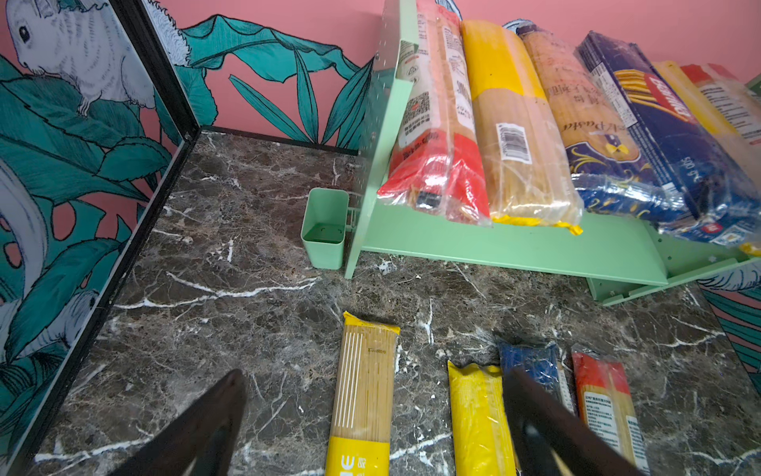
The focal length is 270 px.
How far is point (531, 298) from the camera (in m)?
0.505
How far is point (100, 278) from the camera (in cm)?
43.0
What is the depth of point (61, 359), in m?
0.379
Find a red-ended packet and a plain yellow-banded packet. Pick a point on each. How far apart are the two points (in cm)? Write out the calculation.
Red-ended packet: at (437, 182), depth ≈ 17.8 cm
Plain yellow-banded packet: at (363, 404), depth ≈ 35.6 cm
Difference across the image ≈ 25.2 cm
Depth difference = 35.6 - 17.8 = 17.8 cm
Total distance = sqrt(difference across the image^2 + depth difference^2) = sqrt(25.2^2 + 17.8^2) = 30.9 cm
